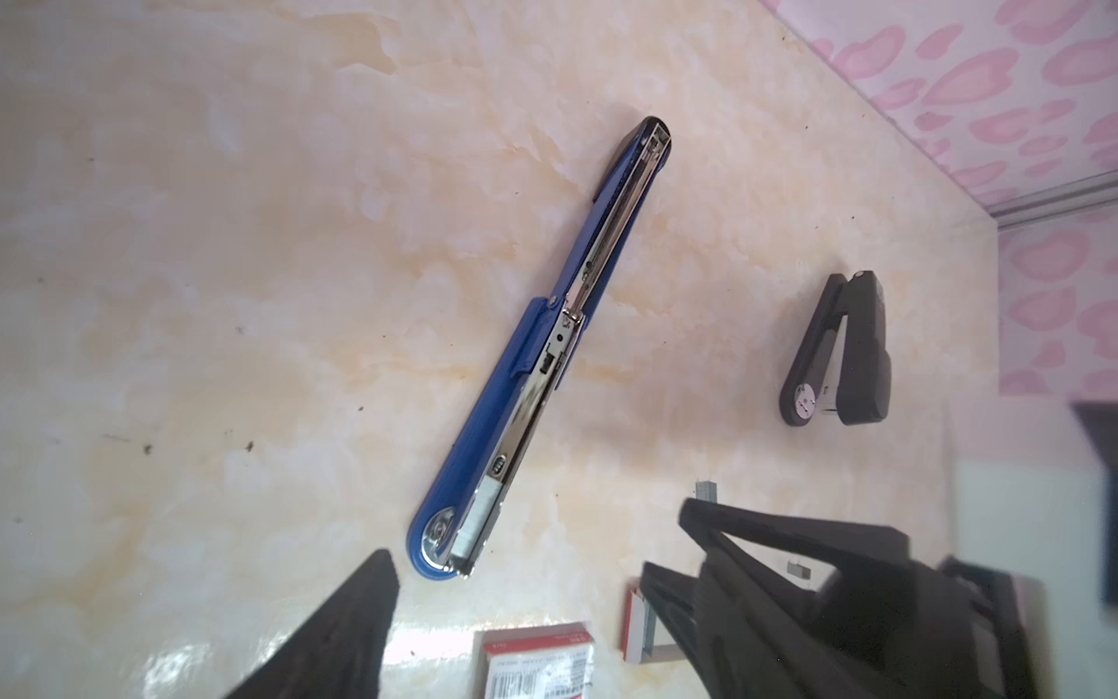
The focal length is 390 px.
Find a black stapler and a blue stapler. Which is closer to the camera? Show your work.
Black stapler: at (840, 380), depth ≈ 31.0 cm
Blue stapler: at (460, 511), depth ≈ 18.7 cm
Depths: 18.7 < 31.0
Closer to the camera: blue stapler
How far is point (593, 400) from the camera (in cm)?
25.2
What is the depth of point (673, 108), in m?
0.302
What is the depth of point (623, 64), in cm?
28.3
